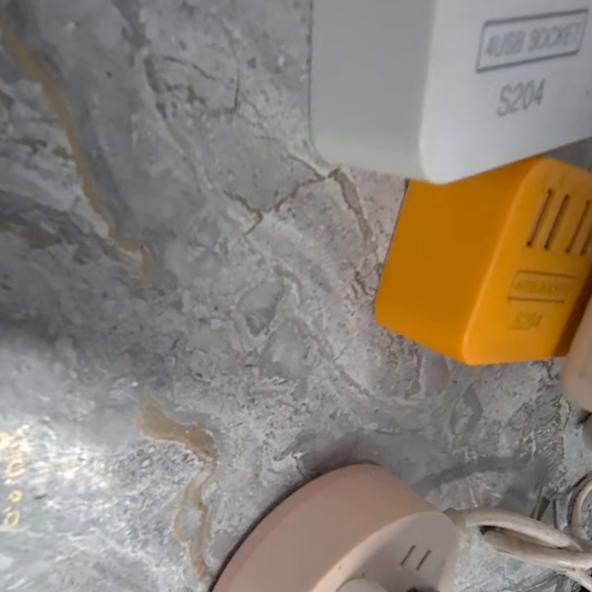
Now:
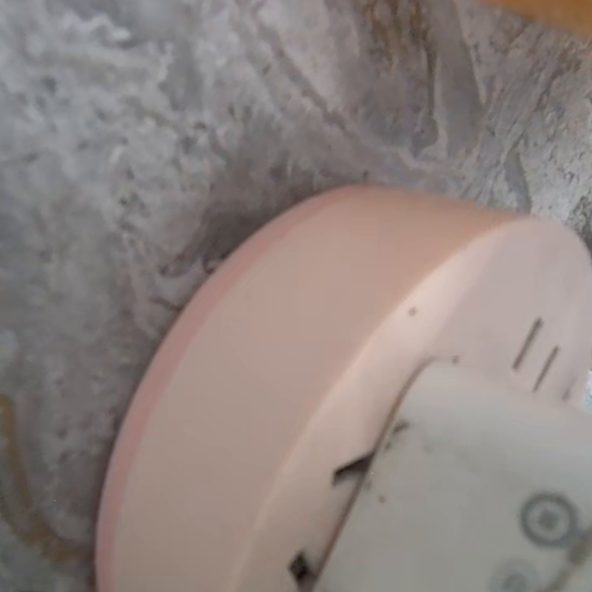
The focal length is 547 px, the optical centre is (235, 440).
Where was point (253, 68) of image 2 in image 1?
[329, 380]
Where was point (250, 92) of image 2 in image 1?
[326, 389]
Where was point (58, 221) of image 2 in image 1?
[242, 443]
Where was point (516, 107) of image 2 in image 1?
[472, 368]
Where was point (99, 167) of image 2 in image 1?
[261, 423]
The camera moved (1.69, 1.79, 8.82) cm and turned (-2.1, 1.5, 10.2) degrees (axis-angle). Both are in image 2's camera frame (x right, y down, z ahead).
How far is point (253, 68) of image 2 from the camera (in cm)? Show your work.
Match in image 1: (329, 380)
Lens distortion: small, but non-square pixels can throw off triangulation
Depth by eye ≈ 6.9 cm
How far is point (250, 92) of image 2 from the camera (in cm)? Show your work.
Match in image 1: (326, 389)
Lens distortion: small, but non-square pixels can throw off triangulation
Depth by eye ≈ 7.0 cm
